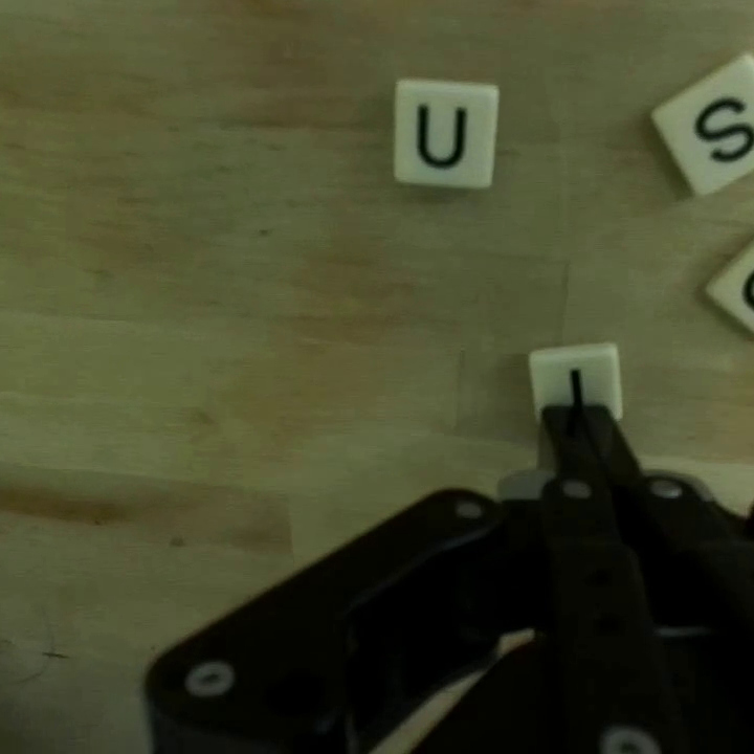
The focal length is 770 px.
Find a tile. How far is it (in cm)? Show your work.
Position in the image: (723, 124)
Endpoints: (699, 80), (751, 171)
Size in pixels = √((751 - 699)² + (171 - 80)²) = 105 px
Actual size ≈ 1.9 cm
Distance from the camera = focal length × actual size / size in pixels = 770 × 1.9 / 105 = 13.9 cm
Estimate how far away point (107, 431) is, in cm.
19.5
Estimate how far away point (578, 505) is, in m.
0.122
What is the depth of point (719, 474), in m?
0.179
